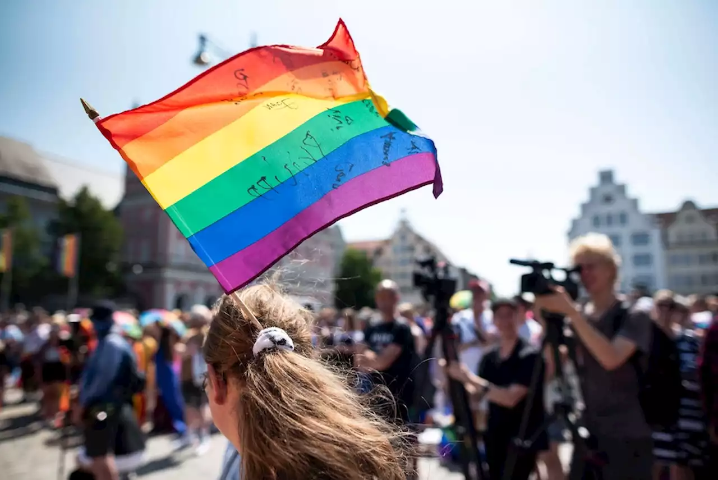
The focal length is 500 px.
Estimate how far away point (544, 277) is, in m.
2.592
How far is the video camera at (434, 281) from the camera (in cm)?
340.6
